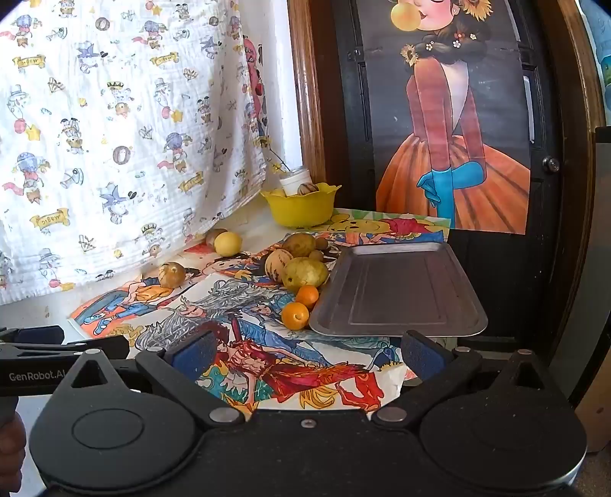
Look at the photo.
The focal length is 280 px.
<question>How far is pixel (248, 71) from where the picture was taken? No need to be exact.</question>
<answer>673 mm</answer>
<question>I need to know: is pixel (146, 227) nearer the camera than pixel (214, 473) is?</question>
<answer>No</answer>
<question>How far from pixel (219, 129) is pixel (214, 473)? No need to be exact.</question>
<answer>722 mm</answer>
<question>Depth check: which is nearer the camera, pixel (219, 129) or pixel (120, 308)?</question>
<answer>Pixel (120, 308)</answer>
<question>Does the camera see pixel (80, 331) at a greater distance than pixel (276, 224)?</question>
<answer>No</answer>
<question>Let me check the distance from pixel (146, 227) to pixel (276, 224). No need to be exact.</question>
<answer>417 mm</answer>
